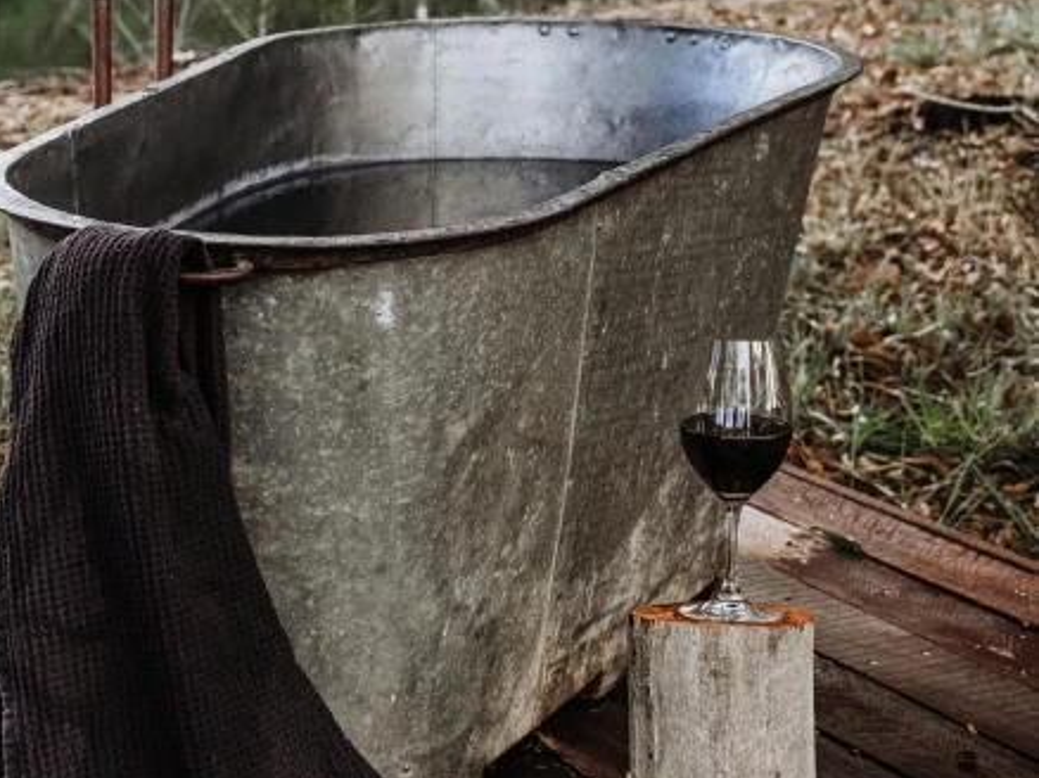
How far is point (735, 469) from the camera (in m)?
1.908
